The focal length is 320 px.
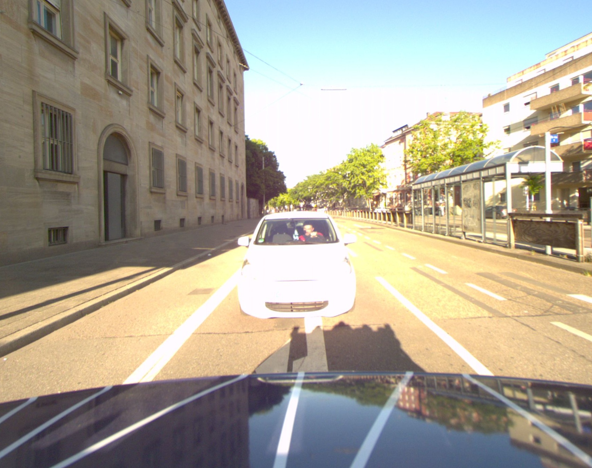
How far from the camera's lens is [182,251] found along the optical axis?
40.6ft

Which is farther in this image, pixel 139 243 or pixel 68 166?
pixel 139 243

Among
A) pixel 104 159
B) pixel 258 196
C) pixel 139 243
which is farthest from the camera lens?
pixel 258 196

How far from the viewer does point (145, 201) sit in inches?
596

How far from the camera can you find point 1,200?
8003 millimetres

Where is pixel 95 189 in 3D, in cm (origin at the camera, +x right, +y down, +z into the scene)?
(-718, -162, 1153)

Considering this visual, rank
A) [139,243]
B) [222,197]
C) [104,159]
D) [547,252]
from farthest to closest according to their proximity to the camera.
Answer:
[222,197]
[139,243]
[104,159]
[547,252]

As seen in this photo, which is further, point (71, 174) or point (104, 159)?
point (104, 159)

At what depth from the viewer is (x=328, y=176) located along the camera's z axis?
79.0 m

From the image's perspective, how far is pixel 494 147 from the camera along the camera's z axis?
40.4 m

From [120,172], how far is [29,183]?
15.8 ft

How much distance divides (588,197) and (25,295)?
46.1 meters

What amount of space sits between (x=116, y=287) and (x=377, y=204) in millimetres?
72011

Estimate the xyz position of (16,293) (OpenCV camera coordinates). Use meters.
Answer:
(-5.36, 1.13, 6.33)

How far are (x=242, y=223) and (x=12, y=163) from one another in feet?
76.9

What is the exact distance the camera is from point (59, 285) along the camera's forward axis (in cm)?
697

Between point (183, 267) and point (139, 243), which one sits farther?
point (139, 243)

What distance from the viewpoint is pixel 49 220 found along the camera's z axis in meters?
9.49

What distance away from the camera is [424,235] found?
1509 cm

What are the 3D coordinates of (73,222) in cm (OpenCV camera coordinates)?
(-719, -38, 1049)

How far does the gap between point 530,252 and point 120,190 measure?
15.3 meters

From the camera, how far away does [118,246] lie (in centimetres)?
1266

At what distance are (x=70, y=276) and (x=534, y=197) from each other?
38.0 metres
